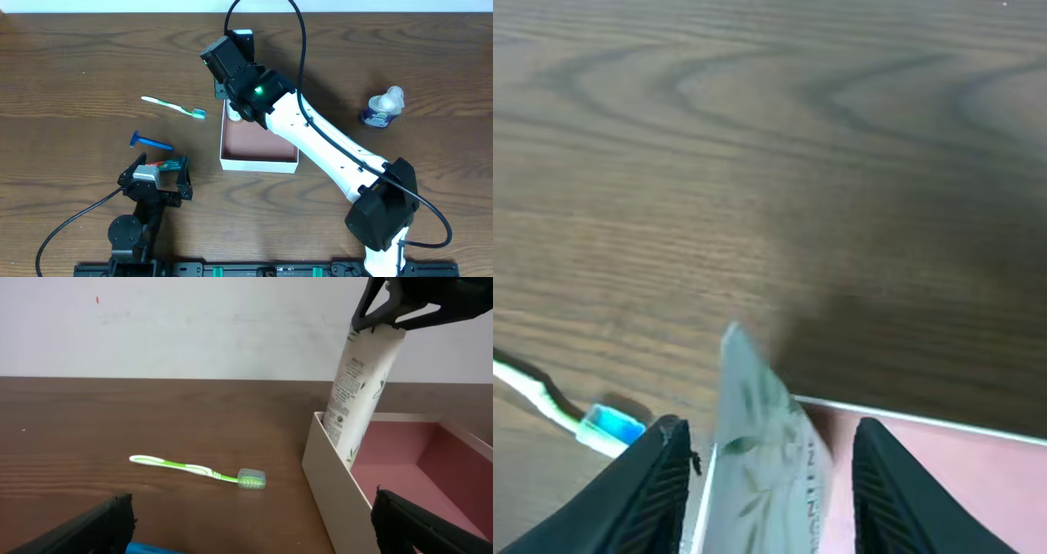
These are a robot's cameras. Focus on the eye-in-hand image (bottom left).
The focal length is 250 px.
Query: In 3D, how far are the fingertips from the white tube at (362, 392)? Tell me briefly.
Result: The gap between the jaw tips and the white tube at (362, 392) is about 20.1 cm.
